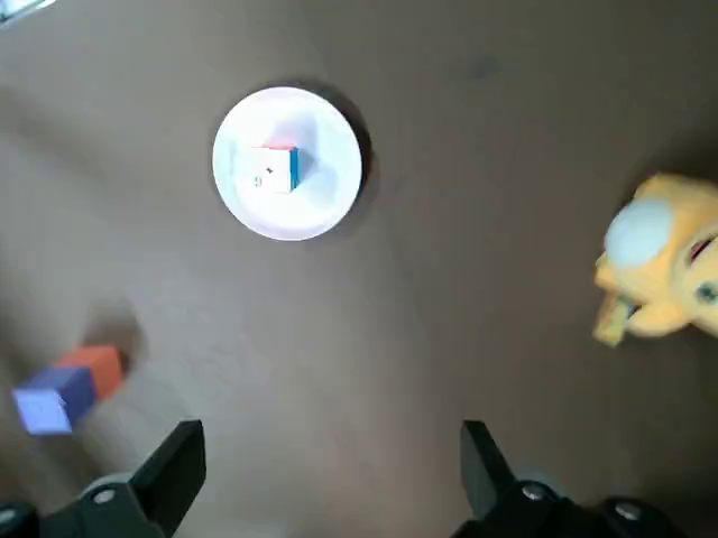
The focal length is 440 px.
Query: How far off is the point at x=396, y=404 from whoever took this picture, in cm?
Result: Around 64.3 cm
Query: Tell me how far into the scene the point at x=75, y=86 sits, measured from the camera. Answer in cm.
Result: Around 52.6 cm
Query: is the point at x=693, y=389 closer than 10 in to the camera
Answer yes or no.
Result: No
